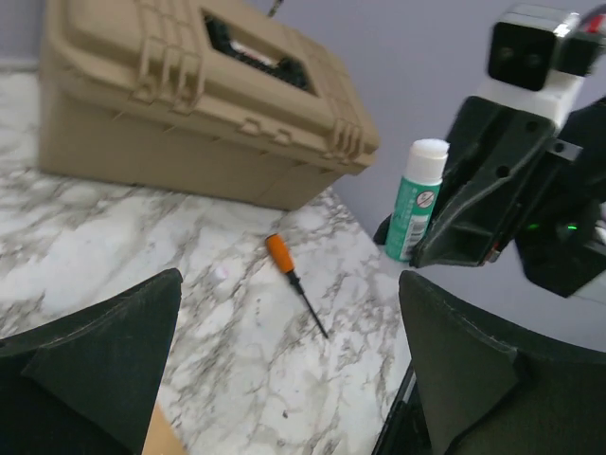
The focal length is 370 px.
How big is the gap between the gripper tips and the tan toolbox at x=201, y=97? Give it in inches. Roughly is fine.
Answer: approximately 12 inches
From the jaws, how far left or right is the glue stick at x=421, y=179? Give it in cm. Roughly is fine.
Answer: 6 centimetres right
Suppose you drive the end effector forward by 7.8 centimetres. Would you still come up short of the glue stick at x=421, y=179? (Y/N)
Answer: N
